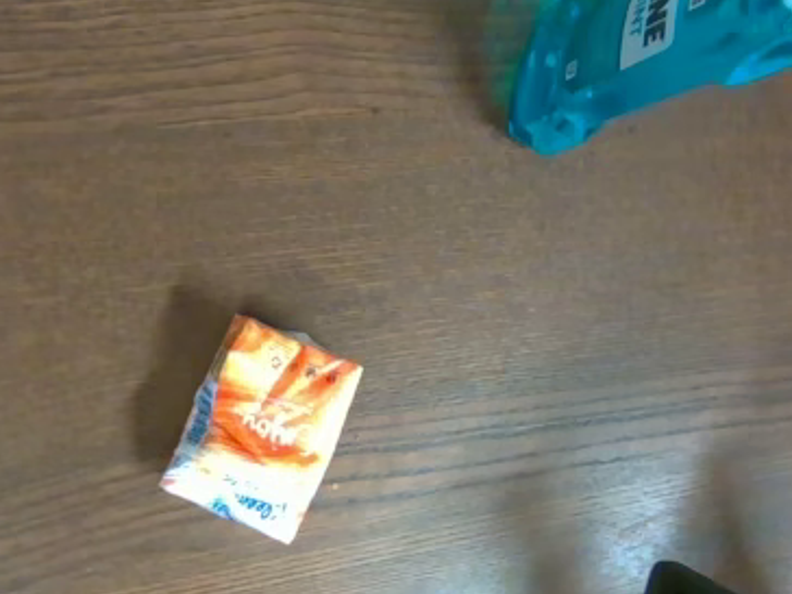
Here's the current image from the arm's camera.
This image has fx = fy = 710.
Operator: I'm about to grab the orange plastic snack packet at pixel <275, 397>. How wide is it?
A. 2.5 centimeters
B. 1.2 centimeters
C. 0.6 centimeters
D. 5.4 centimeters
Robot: D.
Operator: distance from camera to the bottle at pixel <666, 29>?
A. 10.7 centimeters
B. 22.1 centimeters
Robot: B.
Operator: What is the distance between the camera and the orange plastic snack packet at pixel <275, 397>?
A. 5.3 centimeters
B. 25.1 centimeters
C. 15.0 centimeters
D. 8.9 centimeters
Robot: B.
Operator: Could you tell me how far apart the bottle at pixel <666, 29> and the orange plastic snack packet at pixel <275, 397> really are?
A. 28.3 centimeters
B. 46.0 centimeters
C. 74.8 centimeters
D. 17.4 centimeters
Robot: D.
